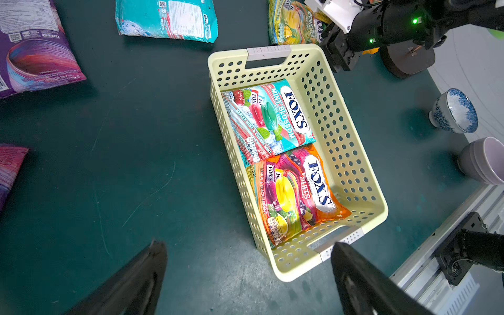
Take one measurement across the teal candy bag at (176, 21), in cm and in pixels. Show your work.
Actual size ≈ 16.8 cm
Endpoints: (116, 21), (216, 21)
Apparent size = 216 − 116 = 100 px
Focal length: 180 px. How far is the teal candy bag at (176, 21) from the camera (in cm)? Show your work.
Depth = focal length × actual size ÷ apparent size = 180 × 16.8 ÷ 100 = 30.2 cm
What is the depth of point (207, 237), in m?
0.268
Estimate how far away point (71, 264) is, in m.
0.218
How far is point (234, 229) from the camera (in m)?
0.281
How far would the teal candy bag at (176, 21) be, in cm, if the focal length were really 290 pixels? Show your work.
Depth = focal length × actual size ÷ apparent size = 290 × 16.8 ÷ 100 = 48.7 cm
